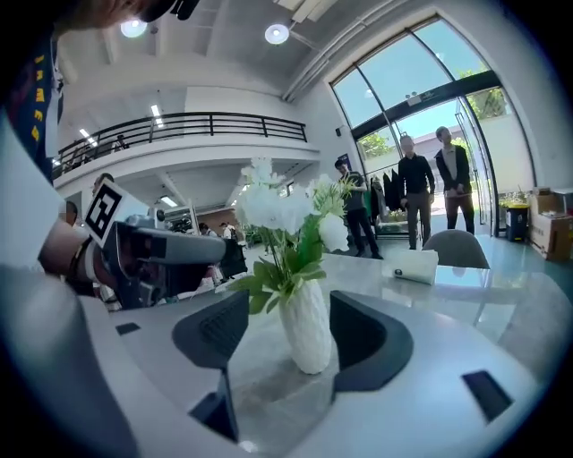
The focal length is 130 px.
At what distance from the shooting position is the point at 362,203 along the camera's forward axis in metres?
2.00

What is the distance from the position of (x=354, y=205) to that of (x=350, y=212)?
17.5 centimetres

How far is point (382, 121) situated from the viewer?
6.812ft

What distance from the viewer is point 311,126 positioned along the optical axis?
11.242 ft

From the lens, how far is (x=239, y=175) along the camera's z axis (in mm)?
3800

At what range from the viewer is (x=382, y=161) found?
244.0cm

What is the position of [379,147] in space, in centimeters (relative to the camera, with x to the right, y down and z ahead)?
(205.5, -174.7, 240.1)

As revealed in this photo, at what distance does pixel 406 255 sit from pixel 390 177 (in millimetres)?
2713

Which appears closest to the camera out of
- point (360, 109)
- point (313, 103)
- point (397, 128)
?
point (397, 128)

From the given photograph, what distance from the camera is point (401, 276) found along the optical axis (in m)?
0.35

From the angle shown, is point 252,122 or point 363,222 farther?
point 252,122

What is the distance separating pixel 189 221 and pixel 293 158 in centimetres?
269.7

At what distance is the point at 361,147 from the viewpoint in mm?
2751

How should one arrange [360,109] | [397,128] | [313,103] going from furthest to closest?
1. [313,103]
2. [360,109]
3. [397,128]

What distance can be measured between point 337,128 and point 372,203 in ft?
6.59

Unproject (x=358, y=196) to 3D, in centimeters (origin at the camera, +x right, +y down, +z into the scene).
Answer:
(115.9, -47.0, 200.1)

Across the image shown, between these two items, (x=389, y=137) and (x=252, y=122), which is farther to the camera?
(x=252, y=122)

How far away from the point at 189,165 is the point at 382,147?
4002 millimetres

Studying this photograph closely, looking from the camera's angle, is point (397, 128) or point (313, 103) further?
point (313, 103)

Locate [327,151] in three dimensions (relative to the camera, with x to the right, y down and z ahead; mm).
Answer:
(1077, -1977, 3257)

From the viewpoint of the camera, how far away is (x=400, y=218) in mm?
2589

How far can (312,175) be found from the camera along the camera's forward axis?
12.791ft

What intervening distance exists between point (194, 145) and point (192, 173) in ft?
3.61
